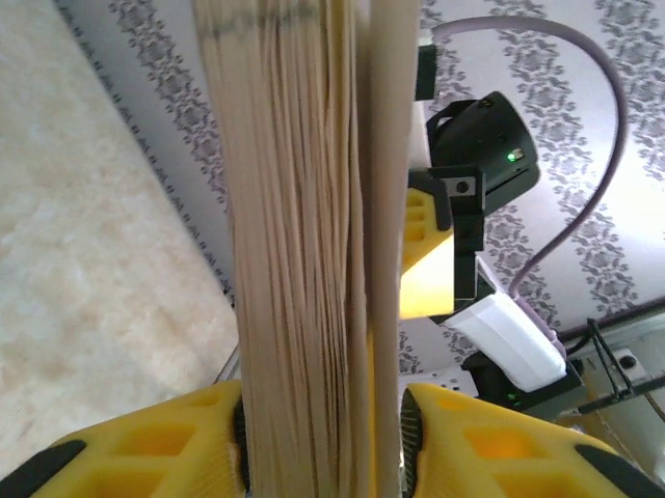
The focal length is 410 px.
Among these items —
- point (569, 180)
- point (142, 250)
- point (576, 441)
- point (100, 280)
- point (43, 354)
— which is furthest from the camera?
point (569, 180)

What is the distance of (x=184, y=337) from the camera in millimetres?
560

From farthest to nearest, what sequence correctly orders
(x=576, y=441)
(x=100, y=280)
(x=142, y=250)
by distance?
(x=142, y=250) > (x=100, y=280) > (x=576, y=441)

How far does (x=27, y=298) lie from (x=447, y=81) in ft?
2.071

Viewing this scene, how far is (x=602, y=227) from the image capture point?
0.693m

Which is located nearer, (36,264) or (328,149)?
(328,149)

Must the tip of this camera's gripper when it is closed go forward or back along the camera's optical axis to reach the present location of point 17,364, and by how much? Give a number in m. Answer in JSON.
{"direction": "forward", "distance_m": 0.249}

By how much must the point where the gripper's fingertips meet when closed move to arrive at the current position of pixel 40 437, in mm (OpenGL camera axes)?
(-241, -121, -241)

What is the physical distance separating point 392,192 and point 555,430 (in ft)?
0.161

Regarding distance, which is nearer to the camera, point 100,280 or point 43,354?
point 43,354

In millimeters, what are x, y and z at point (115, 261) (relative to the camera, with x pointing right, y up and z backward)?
(-262, -16, -500)

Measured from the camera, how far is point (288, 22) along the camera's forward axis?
66 millimetres

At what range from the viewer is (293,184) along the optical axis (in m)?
0.066

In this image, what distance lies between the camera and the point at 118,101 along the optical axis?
0.729 m

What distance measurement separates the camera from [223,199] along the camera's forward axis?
756 millimetres

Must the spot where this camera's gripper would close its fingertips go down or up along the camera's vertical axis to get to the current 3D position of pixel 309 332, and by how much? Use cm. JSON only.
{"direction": "up", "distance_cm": 2.0}

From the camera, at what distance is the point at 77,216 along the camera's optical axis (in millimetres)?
474

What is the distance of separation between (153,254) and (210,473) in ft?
1.835

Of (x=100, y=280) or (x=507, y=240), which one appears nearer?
(x=100, y=280)

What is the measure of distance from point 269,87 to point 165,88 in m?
0.751

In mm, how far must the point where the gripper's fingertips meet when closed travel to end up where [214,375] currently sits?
541

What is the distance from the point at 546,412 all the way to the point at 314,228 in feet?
1.521

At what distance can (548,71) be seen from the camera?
63.0cm

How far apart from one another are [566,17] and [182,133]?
64.9cm

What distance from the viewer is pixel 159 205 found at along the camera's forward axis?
25.21 inches

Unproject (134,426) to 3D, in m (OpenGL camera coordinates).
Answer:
(-0.034, -0.031, -0.070)

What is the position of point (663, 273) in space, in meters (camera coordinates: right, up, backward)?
(0.587, -0.042, -0.706)
